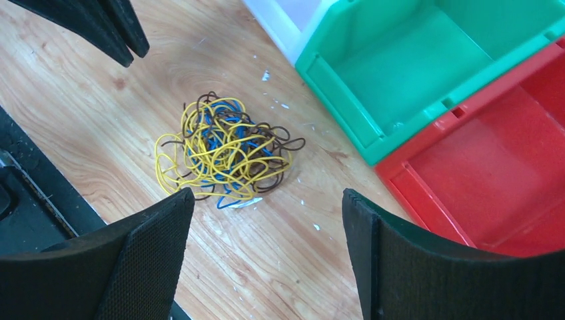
the white bin at x=300, y=15 left-right relation to gripper = Right.
the white bin at x=300, y=15 distance to camera = 32.3cm.
